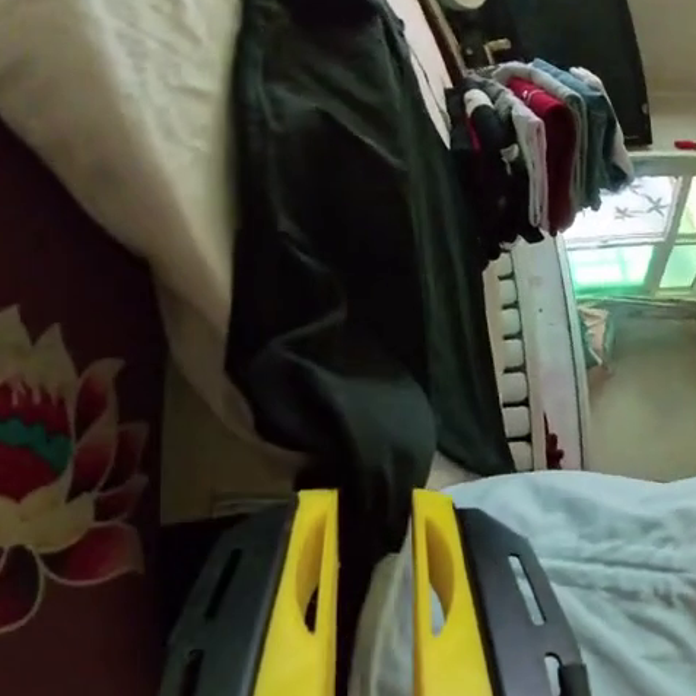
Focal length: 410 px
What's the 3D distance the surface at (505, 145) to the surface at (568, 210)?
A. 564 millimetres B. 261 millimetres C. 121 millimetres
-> B.
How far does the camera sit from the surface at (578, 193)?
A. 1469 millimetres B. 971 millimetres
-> B.
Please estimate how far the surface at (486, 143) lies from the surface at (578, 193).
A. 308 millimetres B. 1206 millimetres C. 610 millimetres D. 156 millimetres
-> A.
